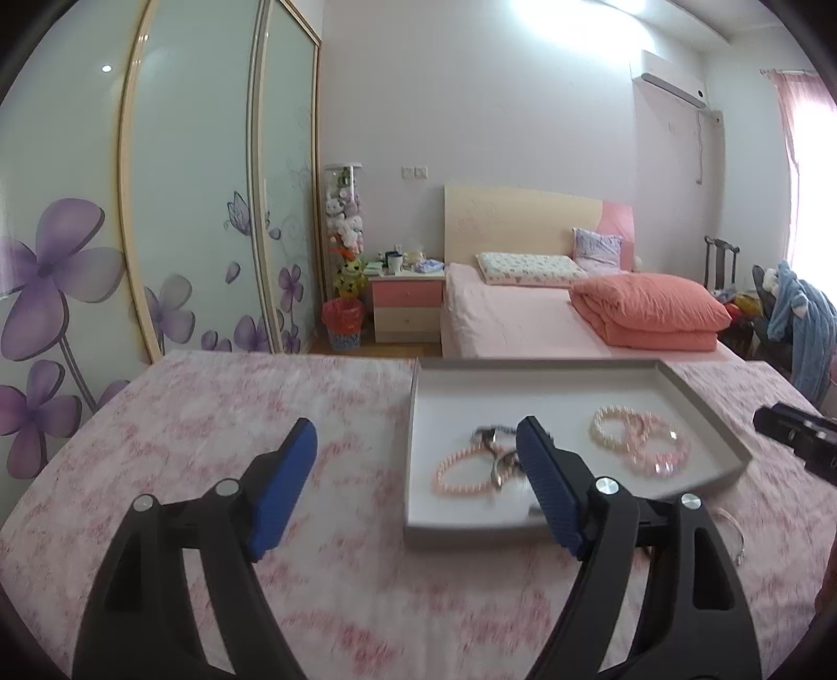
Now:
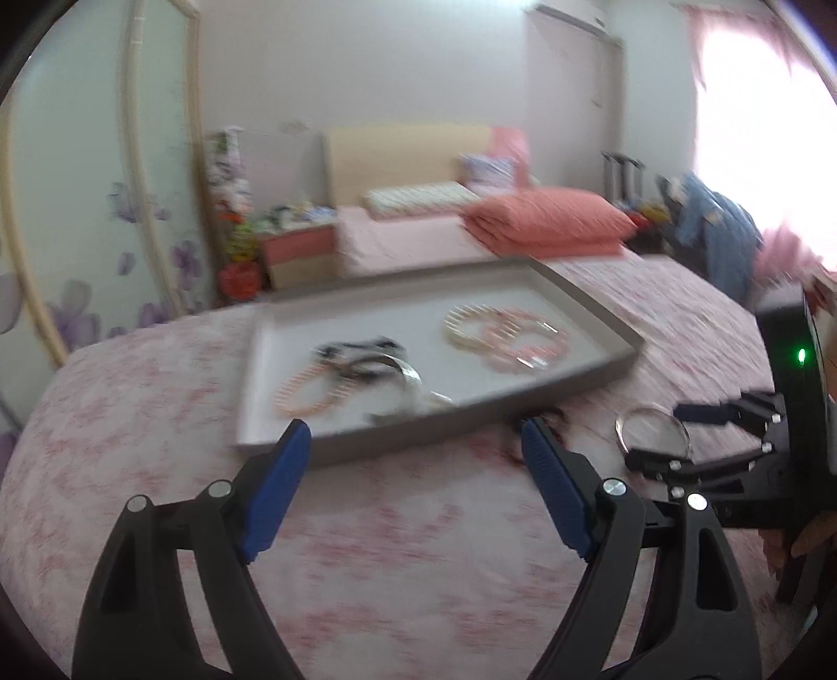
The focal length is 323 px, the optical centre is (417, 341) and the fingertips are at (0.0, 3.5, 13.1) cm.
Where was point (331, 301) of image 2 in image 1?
[478, 378]
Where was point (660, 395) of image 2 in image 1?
[752, 505]
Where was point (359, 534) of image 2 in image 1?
[510, 613]
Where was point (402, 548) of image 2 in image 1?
[544, 628]
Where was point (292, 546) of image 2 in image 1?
[445, 619]
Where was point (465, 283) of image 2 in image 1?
[602, 379]
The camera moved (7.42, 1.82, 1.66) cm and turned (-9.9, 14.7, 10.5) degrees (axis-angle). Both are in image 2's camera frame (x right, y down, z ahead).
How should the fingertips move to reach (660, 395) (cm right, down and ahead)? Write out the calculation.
Same point in image 1: (752, 505)
Lens distortion: too large to triangulate
Depth by eye ~ 22.1 cm
Right of the camera ~ 21.4 cm
Down from the camera ~ 4.8 cm
Offset = (right, down, depth) - fingertips = (21.4, 4.8, 22.1) - (0.0, 3.5, 13.1) = (21.4, 1.3, 9.0) cm
Between the fingers? no
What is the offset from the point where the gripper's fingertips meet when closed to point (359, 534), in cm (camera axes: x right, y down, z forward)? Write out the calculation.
Same point in image 1: (510, 613)
Lens distortion: too large to triangulate
Depth by eye ~ 15.2 cm
Right of the camera ~ -3.2 cm
Down from the camera ~ 10.6 cm
Offset = (right, down, depth) - fingertips = (-3.2, 10.6, 15.2) - (0.0, 3.5, 13.1) = (-3.2, 7.1, 2.1) cm
Between the fingers? no
